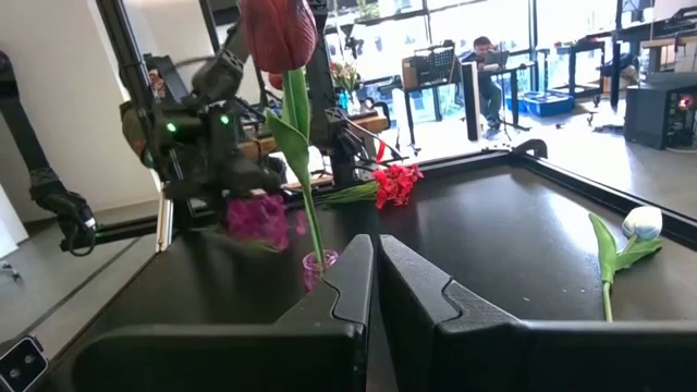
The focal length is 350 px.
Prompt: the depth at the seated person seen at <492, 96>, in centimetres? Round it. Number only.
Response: 361

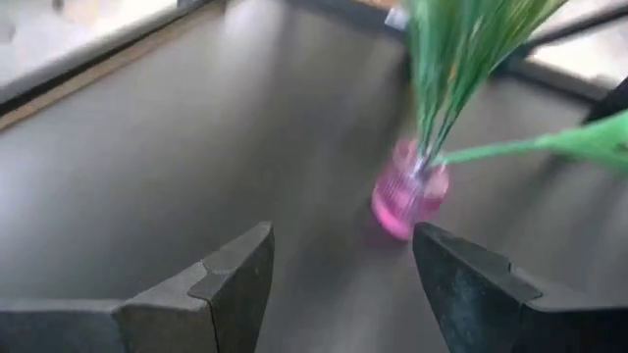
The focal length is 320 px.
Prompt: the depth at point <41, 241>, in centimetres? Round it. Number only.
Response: 25

